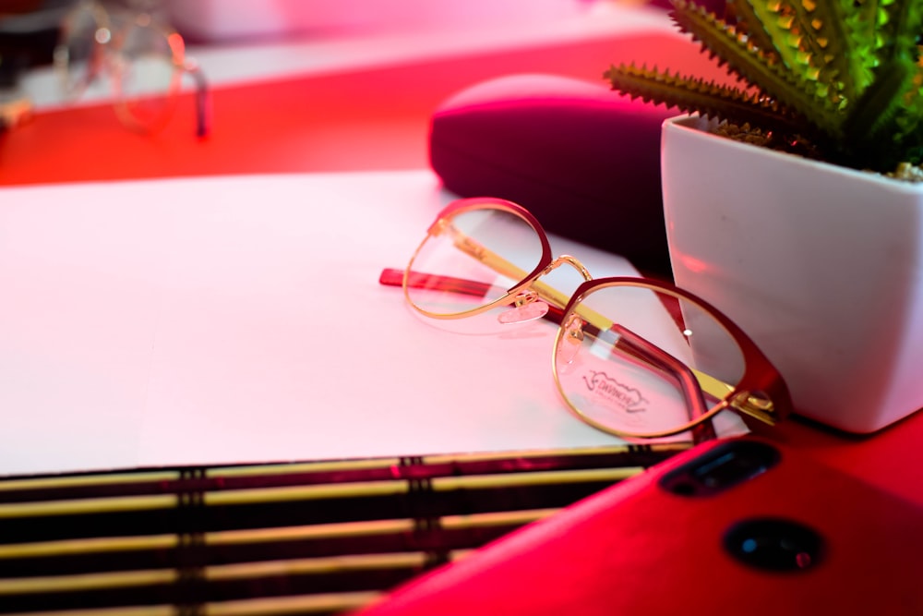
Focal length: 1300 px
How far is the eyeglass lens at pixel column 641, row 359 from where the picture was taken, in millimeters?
about 378mm
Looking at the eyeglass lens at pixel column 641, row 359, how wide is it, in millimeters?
about 54mm
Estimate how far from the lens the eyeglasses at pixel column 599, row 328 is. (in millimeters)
about 382mm
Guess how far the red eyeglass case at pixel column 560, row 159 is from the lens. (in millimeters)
about 465mm
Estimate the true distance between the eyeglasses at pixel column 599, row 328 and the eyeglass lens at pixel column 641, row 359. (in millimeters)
about 15mm
